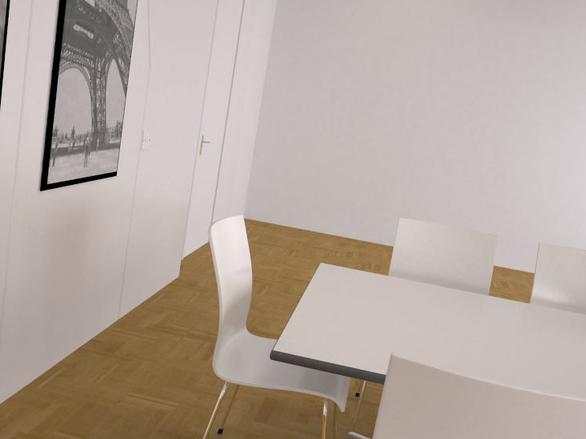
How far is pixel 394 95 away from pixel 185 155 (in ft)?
11.5

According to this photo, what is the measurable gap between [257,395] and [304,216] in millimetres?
4709

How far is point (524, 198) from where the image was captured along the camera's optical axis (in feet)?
24.9

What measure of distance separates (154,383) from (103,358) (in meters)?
0.36

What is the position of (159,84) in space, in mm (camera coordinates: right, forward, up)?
(-769, 3991, 773)

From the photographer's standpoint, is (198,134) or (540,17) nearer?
(198,134)

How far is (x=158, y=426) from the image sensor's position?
9.41 ft

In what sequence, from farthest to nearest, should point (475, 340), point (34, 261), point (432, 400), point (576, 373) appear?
point (34, 261), point (475, 340), point (576, 373), point (432, 400)

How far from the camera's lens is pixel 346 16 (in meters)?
7.59

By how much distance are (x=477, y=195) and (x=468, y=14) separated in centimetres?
190

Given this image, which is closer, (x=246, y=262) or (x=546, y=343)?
(x=546, y=343)

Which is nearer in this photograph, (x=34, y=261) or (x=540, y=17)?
(x=34, y=261)

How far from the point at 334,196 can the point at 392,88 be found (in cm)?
133

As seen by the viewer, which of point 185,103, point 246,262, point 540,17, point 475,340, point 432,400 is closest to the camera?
point 432,400

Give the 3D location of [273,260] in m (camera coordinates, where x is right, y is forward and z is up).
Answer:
(-0.17, 6.18, -0.37)

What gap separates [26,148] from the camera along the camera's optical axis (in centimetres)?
266

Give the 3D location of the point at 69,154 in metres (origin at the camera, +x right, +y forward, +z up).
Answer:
(-0.96, 2.99, 0.28)

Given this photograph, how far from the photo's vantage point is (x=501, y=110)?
7.49 m

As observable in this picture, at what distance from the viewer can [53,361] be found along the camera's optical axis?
3253 mm

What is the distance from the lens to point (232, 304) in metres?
2.55

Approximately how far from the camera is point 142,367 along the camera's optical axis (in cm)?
343

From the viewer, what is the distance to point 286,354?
75.1 inches

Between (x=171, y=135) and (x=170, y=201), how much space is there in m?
0.48
